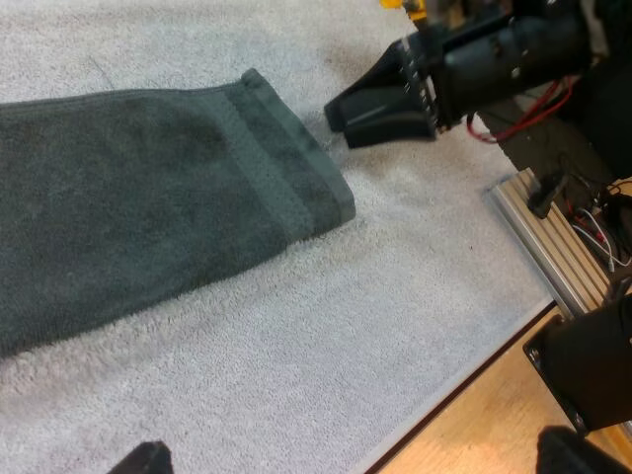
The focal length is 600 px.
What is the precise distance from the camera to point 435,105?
1.270 feet

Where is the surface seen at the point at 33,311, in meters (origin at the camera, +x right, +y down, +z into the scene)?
(-0.144, 0.031, 0.294)

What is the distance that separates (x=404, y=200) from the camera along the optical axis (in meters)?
0.498

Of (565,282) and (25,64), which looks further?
(565,282)

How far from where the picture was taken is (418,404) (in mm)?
402

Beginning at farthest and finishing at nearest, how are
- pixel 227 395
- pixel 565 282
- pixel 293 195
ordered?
pixel 565 282 > pixel 293 195 > pixel 227 395

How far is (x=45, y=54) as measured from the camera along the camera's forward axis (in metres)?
0.372

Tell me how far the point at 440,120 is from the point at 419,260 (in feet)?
0.398

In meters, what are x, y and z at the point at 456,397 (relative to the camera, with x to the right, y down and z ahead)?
(0.090, 0.106, 0.425)

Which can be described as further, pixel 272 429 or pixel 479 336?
pixel 479 336

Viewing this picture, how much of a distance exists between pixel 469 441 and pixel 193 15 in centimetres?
37.2

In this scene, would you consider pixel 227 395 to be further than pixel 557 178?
No

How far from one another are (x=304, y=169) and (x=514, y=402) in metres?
0.236

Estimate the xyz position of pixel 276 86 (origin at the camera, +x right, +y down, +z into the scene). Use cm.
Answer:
(-4.1, -12.8, 48.0)

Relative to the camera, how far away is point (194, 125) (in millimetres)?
408

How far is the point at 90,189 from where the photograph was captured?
34.4 cm

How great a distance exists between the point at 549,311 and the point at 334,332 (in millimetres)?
244

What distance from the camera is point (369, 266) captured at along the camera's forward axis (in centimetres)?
44.0

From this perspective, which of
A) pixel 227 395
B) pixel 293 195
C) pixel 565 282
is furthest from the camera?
pixel 565 282

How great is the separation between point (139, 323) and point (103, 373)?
0.033 meters

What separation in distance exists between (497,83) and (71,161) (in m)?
0.257

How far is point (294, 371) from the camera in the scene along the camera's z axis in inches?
14.19

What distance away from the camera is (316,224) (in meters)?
0.426
